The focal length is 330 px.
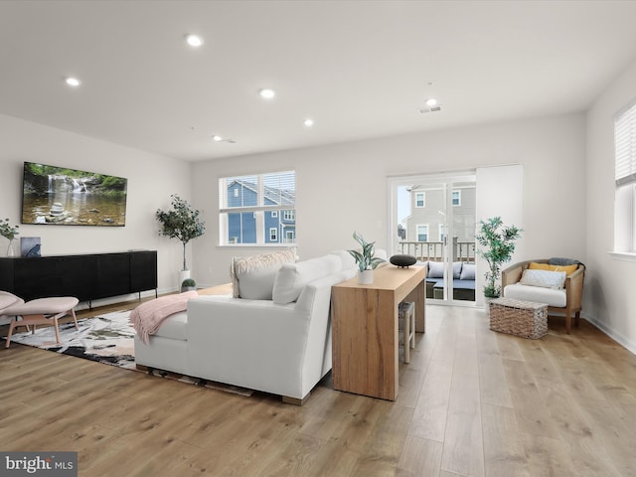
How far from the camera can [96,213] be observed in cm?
516

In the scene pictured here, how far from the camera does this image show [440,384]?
93.5 inches

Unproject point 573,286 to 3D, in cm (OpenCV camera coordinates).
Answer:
(282, 53, 363)

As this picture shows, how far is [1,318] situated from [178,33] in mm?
4097

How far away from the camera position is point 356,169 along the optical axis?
5527 mm

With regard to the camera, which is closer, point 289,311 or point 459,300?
point 289,311

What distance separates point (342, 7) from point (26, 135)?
461cm

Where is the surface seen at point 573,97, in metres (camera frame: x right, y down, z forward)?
(2.97, -1.63, 3.82)

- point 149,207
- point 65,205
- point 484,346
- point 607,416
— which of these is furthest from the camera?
point 149,207

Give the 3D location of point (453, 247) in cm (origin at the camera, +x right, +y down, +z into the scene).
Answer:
(205, 14, 498)

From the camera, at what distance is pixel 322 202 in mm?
5793

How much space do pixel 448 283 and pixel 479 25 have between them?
351 cm

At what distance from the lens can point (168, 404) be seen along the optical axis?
2.12 meters

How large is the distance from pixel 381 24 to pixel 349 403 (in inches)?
105

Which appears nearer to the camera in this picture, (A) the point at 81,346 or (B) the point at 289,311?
(B) the point at 289,311

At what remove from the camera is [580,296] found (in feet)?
12.4

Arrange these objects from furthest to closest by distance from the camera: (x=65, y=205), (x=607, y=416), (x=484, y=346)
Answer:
1. (x=65, y=205)
2. (x=484, y=346)
3. (x=607, y=416)

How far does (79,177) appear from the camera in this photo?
16.1 feet

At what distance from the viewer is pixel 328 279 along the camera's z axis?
2.36m

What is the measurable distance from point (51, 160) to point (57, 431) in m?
4.29

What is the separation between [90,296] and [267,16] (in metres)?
4.41

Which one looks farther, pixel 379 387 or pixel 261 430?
pixel 379 387

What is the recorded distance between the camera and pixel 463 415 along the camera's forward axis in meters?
1.95
